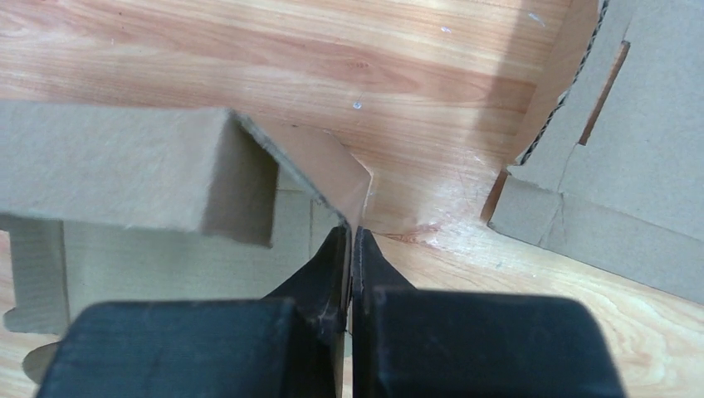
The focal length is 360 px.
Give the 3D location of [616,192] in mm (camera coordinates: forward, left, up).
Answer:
(139, -106, 2)

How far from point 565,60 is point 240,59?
0.395ft

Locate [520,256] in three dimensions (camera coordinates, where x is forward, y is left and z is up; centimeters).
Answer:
(15.0, -7.3, -2.5)

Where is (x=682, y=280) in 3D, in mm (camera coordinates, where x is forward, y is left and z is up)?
(140, -132, -33)

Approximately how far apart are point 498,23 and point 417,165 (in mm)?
62

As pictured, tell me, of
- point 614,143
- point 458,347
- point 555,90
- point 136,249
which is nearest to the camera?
point 458,347

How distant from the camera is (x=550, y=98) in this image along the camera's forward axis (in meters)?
0.112

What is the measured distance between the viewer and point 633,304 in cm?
14.8

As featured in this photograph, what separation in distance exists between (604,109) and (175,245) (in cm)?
18.8

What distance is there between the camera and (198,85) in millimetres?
152

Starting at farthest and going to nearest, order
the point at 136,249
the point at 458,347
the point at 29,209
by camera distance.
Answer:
the point at 136,249 > the point at 29,209 > the point at 458,347

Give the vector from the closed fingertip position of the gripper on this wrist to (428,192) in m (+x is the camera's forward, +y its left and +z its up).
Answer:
(0.000, -0.040, 0.020)

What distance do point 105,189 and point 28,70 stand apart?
0.137 m

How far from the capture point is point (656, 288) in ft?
0.462

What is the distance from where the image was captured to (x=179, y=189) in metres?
0.074

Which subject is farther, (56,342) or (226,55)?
(56,342)

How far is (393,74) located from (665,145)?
0.108 meters

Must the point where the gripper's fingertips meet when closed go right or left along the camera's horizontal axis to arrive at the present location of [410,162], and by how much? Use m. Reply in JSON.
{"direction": "right", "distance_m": 0.032}

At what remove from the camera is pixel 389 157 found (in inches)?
5.85

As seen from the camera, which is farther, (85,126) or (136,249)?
(136,249)

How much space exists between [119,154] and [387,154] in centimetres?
9.8

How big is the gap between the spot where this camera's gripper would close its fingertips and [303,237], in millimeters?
15

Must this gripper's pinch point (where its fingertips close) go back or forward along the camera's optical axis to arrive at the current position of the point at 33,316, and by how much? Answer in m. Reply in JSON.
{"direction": "forward", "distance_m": 0.021}

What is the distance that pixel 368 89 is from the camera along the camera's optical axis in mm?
145

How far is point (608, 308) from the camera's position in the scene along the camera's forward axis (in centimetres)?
15.0

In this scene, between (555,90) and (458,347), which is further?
(555,90)

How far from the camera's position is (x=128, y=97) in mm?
156
